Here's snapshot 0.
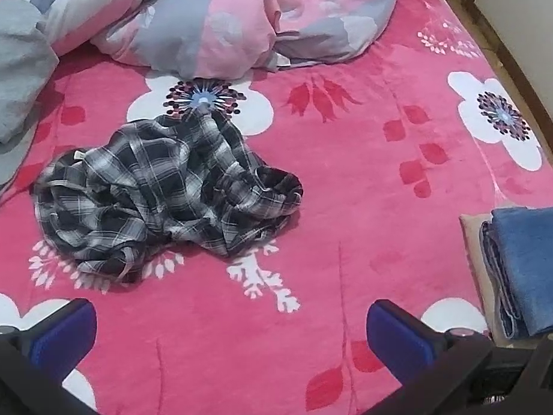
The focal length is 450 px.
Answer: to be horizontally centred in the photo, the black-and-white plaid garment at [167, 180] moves right.
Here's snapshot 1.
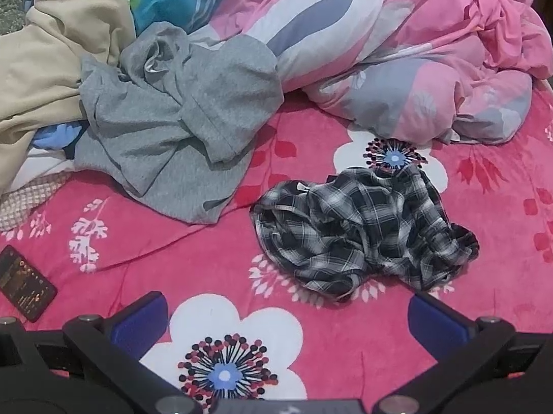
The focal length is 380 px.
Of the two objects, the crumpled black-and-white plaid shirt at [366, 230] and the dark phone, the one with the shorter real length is the dark phone.
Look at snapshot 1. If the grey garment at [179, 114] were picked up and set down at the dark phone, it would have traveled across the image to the left.
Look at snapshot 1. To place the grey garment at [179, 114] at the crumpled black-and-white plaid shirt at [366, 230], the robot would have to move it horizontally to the right in the image.
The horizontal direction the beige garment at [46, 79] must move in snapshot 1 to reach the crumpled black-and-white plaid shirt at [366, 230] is right.
